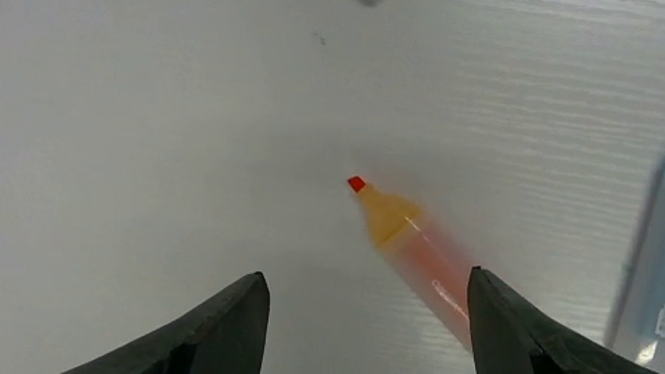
**The gripper needs to line up with the short orange pen located at 432,263; what side-to-side move does that take?
a: 2.2 cm to the left b: 2.2 cm to the right**
b

**please estimate depth for the short orange pen located at 432,263
a: 147.0 cm b: 20.8 cm c: 76.7 cm d: 40.0 cm**
b

